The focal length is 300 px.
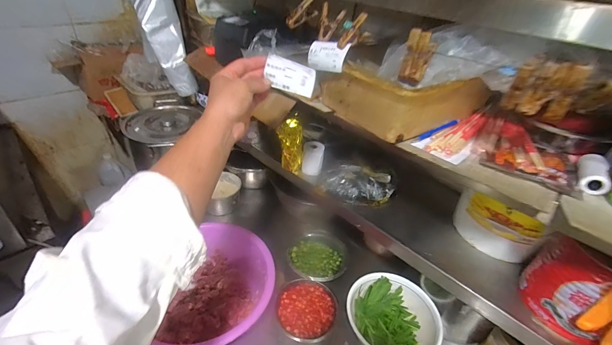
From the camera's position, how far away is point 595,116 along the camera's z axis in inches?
22.19

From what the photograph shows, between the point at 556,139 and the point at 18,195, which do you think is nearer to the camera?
the point at 556,139

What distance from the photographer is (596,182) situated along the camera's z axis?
1.467ft

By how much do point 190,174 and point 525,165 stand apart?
0.497 metres

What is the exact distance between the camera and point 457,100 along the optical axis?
555mm

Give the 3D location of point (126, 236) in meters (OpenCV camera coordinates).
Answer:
(-0.162, 0.057, 0.260)

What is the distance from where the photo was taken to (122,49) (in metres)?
1.338

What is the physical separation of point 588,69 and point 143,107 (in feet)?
3.954

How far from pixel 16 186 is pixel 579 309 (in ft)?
4.953

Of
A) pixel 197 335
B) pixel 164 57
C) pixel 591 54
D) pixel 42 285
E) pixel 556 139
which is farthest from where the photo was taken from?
pixel 164 57

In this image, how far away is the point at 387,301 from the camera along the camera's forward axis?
0.770 meters

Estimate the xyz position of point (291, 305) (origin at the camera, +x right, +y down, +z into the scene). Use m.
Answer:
(-0.039, 0.334, 0.745)

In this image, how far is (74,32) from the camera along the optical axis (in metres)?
1.334

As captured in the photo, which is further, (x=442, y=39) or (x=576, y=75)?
(x=442, y=39)

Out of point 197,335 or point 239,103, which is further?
point 197,335

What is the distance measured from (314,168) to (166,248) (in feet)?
1.923

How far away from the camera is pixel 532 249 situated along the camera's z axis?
0.615 meters

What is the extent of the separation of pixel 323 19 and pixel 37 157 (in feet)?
5.539

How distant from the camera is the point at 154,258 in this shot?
26.8cm

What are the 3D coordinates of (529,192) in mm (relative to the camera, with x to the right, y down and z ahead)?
(322, 29, 440)

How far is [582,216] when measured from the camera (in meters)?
0.406

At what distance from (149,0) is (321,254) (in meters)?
0.909

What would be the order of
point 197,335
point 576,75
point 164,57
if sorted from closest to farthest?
point 576,75 → point 197,335 → point 164,57
